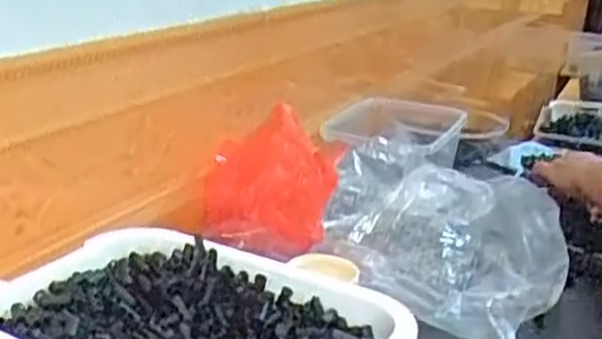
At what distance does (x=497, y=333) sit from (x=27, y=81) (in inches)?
17.70

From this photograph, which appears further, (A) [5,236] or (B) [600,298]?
(B) [600,298]

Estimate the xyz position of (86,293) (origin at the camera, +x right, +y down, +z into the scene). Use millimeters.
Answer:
(-144, 83, 515)

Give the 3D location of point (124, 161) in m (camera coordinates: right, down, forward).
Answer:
(-0.154, -0.007, 0.669)

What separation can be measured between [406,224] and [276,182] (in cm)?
21.3

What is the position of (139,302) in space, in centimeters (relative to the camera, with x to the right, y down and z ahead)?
(-11.1, 9.1, 52.8)

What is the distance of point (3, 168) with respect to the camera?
55.2cm

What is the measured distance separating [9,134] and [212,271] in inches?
6.89

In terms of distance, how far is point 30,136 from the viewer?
56.7 cm

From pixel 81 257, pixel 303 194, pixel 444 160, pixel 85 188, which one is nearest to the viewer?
pixel 81 257

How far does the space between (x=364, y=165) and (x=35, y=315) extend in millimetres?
505

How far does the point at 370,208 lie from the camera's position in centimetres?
92.1

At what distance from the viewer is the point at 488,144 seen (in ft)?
4.186

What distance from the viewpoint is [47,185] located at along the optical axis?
23.55 inches

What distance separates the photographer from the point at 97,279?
0.529 meters

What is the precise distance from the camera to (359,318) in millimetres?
525

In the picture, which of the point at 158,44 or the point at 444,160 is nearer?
the point at 158,44

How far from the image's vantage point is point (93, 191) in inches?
25.61

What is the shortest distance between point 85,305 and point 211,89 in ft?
1.174

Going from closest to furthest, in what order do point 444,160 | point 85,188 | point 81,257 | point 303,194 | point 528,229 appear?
1. point 81,257
2. point 85,188
3. point 303,194
4. point 528,229
5. point 444,160

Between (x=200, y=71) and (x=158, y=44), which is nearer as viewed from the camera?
(x=158, y=44)

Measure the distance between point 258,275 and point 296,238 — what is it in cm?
24.6

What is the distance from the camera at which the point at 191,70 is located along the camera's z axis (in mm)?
762
